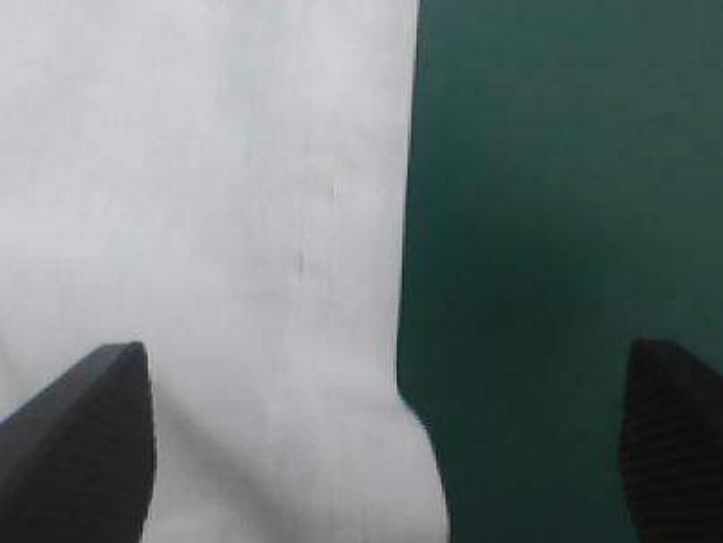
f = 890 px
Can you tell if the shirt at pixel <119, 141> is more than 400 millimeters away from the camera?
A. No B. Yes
A.
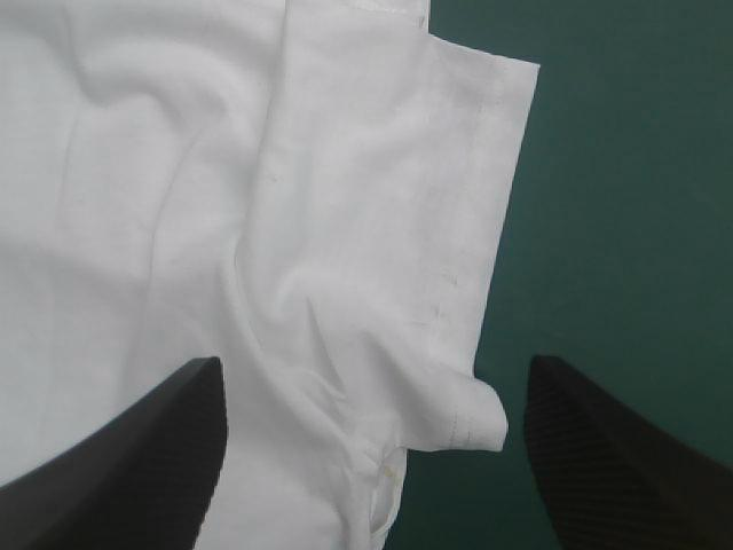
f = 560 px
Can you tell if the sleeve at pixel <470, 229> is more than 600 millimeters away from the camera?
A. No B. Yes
A.
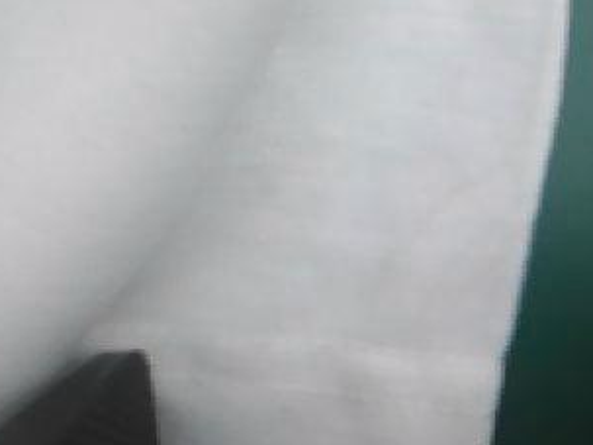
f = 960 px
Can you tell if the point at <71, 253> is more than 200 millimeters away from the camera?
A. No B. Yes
A.
